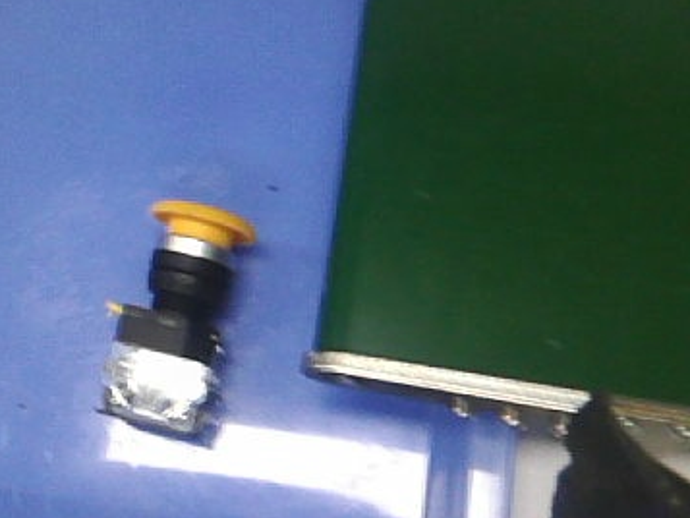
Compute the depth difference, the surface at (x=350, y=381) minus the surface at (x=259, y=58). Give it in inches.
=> -3.7
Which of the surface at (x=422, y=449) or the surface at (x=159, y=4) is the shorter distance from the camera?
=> surface at (x=422, y=449)
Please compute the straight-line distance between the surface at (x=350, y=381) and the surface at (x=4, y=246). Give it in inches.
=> 6.2
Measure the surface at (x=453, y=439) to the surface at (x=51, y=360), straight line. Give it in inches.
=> 5.8
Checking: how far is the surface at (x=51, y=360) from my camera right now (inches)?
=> 13.5
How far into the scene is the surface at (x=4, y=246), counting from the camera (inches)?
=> 14.0
